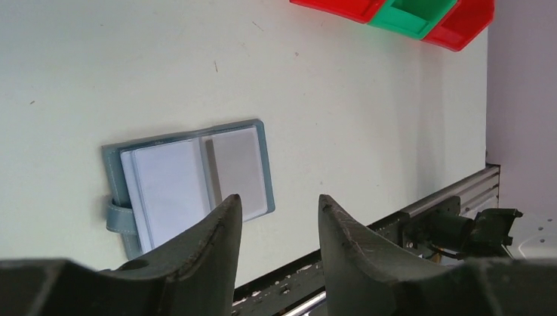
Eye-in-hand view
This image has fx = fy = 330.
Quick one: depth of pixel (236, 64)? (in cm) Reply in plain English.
From the lens, pixel (236, 64) is about 33.3 centimetres away.
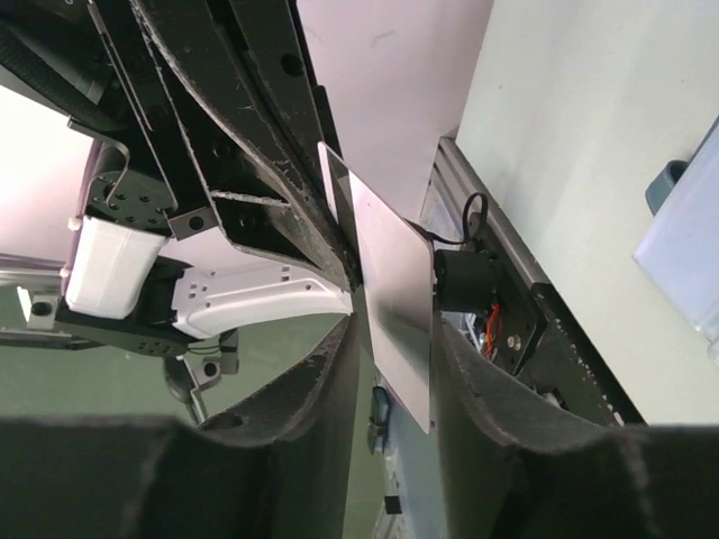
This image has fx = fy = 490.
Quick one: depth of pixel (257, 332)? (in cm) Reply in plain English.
From the lens, pixel (257, 332) is about 68.8 centimetres away.
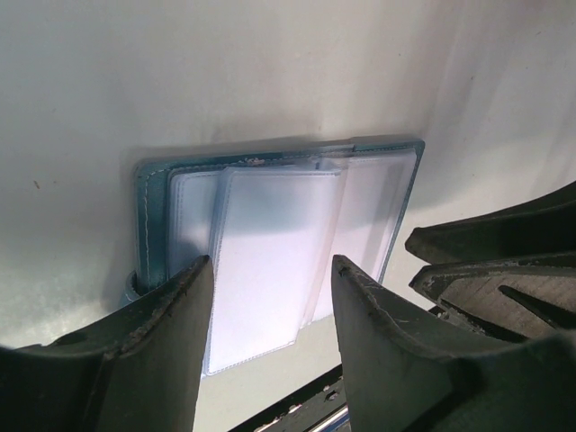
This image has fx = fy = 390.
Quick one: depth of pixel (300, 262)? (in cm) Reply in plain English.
From the lens, pixel (300, 262) is about 17.7 centimetres away.
